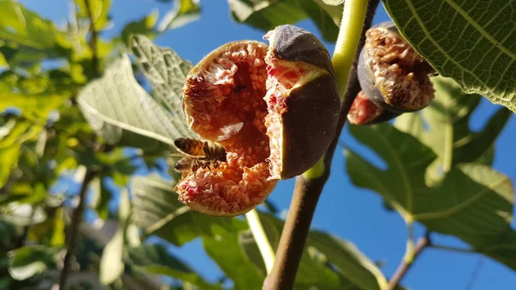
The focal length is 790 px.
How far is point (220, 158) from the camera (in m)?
0.234
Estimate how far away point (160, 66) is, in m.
0.300
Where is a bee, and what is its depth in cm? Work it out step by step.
Pixel: (199, 154)
Edge pixels: (181, 154), (225, 155)
Span in the image = sqrt((225 - 181)**2 + (155 - 154)**2) = 44 px
Actual span ~ 1.3 cm
Depth = focal length * actual span / span in the image = 790 * 1.3 / 44 = 23.3 cm
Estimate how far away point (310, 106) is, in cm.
20.2
